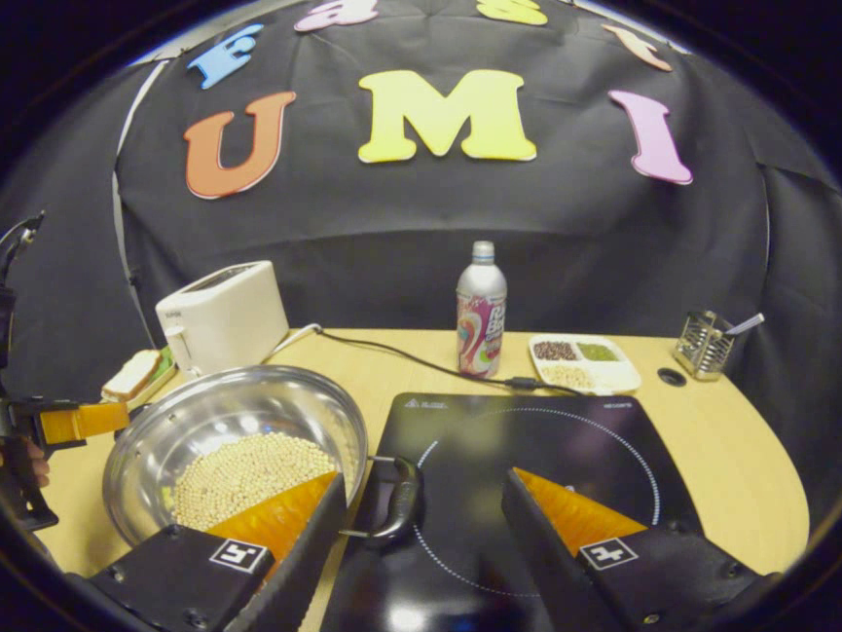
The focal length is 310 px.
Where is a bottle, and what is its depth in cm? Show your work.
Location: (481, 310)
Edge pixels: (457, 309), (505, 309)
Span in the image = 505 − 457 = 48 px
Actual span ≈ 6.5 cm
Depth = focal length × actual span ÷ span in the image = 310 × 6.5 ÷ 48 = 42.0 cm
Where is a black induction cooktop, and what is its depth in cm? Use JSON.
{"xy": [563, 448], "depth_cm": 25.5}
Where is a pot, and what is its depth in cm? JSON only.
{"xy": [222, 411], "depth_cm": 31.8}
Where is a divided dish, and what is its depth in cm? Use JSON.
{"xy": [584, 360], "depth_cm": 44.0}
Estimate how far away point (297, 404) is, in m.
0.323
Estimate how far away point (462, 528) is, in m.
0.195
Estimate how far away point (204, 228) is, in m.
0.578
